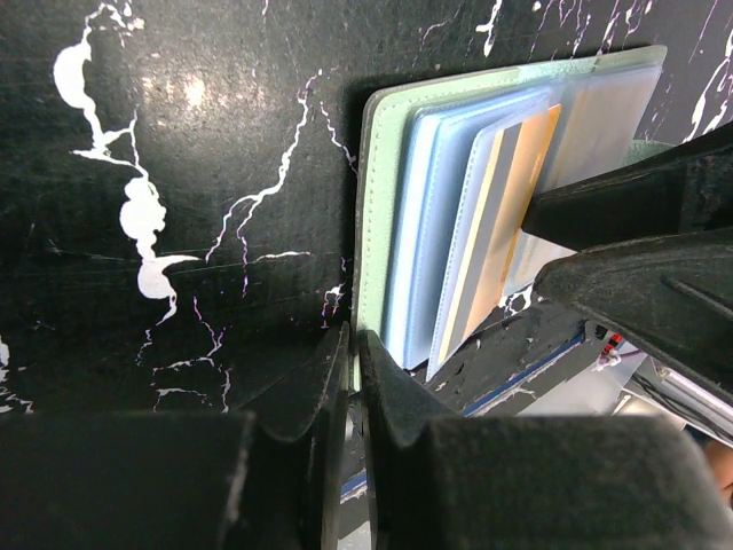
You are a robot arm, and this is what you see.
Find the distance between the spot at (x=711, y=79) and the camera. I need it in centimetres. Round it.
25
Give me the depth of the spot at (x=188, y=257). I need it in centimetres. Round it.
10
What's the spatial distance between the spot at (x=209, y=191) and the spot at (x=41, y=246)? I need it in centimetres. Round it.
3
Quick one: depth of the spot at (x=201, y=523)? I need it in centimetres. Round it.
3
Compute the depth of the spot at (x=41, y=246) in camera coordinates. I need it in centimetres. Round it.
8
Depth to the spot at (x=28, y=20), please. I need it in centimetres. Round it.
6
